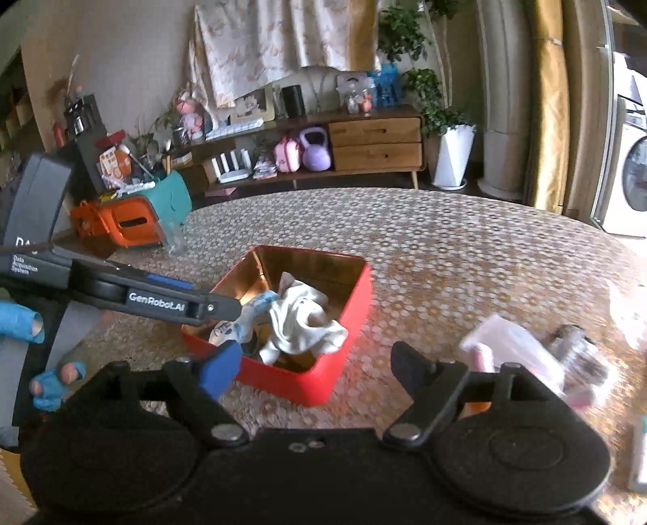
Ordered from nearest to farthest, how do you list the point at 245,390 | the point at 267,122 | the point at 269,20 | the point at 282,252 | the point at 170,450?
1. the point at 170,450
2. the point at 245,390
3. the point at 282,252
4. the point at 269,20
5. the point at 267,122

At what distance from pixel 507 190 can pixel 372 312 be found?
61.82 inches

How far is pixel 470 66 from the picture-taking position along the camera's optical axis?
122.2cm

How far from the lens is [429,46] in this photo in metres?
1.221

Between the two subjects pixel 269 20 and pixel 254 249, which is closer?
pixel 254 249

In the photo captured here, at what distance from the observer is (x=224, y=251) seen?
1.876 feet

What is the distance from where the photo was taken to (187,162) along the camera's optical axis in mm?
1862

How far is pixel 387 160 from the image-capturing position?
1.576m

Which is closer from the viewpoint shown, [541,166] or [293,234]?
[293,234]

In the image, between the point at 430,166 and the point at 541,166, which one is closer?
the point at 541,166

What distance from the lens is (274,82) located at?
1.631 metres

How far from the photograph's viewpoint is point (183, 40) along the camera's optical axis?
1452 millimetres

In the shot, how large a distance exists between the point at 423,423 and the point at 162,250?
691 mm

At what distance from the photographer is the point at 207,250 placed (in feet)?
1.927

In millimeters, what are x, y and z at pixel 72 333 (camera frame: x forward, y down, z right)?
(149, 38, -163)

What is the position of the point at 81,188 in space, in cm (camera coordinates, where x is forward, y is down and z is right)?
(207.8, -81.0, -220.3)

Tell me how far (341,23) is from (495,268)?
168.0 centimetres

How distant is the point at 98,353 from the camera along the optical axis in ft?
1.314

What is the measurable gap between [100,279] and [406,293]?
0.363 meters

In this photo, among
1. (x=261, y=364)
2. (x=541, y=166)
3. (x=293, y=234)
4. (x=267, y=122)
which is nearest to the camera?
(x=261, y=364)

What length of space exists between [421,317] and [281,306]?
0.580 feet

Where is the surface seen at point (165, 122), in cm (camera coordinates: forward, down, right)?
(179.5, -112.5, -111.6)

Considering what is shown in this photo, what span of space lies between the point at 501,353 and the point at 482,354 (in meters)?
0.079
